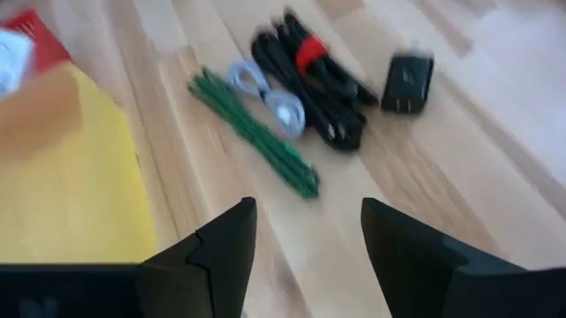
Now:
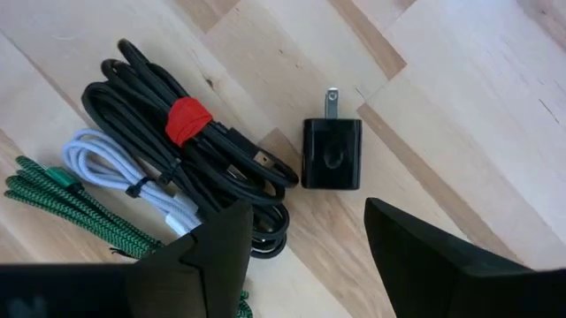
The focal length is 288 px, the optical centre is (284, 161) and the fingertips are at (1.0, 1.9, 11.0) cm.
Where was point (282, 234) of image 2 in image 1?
[355, 140]
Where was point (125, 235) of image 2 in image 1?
[245, 118]
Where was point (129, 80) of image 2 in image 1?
[284, 35]
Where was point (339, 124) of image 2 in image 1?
[416, 60]
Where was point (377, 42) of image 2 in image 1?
[448, 30]
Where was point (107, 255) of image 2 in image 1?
[224, 139]
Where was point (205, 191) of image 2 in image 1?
[307, 96]
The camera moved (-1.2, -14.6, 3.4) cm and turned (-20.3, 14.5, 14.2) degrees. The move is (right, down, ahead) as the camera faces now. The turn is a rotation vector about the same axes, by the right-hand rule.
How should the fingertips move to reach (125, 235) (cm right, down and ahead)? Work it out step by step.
Match in image 1: (245, 118)
Lens distortion: small
Corrected for the turn = (245, 118) rotated by (20.3, -14.5, -14.2) degrees = (130, 19)
Shift in y = 19 - 235 = -216 px
Pixels from centre = 19 - 161 = -142 px
Depth = (focal length * move down - pixels from centre * move ahead) / shift = (288 * (-14.6) - (-142) * 3.4) / (-216) = (-4204.8 - (-482.8)) / (-216) = -3722 / (-216) = 17.2 cm
Right of the camera: about -9.7 cm
Down from the camera: about 4.5 cm
Offset = (right, down, depth) - fingertips = (-9.7, 4.5, 17.2) - (1.0, 1.9, 11.0) = (-10.7, 2.6, 6.2) cm
If I closed now, would that point be between the fingertips? no
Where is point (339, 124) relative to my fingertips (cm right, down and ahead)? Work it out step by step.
Match in image 1: (416, 60)
Lens distortion: small
Corrected for the turn = (416, 60) rotated by (20.3, -14.5, -14.2) degrees = (309, -90)
Shift in y = -90 - 124 = -214 px
Pixels from centre = -90 - 161 = -251 px
Depth = (focal length * move down - pixels from centre * move ahead) / shift = (288 * (-14.6) - (-251) * 3.4) / (-214) = (-4204.8 - (-853.4)) / (-214) = -3351.4 / (-214) = 15.7 cm
Right of the camera = (x - centre x) * depth / focal length = (339 - 284) * 15.7 / 288 = 3.0 cm
Down from the camera = (y - centre y) * depth / focal length = (124 - 161) * 15.7 / 288 = -2.0 cm
Offset = (right, down, depth) - fingertips = (3.0, -2.0, 15.7) - (1.0, 1.9, 11.0) = (2.0, -3.9, 4.7) cm
If I closed now, would that point be between the fingertips? no
